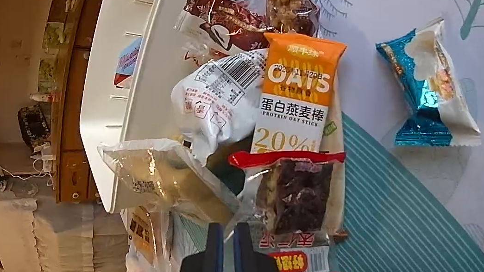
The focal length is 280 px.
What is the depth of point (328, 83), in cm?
16.0
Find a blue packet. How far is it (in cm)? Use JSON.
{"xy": [440, 120], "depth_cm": 11.4}
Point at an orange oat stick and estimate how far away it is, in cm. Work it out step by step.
Position in the image: (301, 64)
Edges: (262, 91), (331, 99)
Size in pixels = √((331 − 262)² + (99 − 91)²) = 69 px
True size ≈ 4.3 cm
Depth = focal length × true size ÷ size in pixels = 280 × 4.3 ÷ 69 = 17.4 cm
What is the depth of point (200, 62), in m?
0.267
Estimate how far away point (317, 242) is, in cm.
15.4
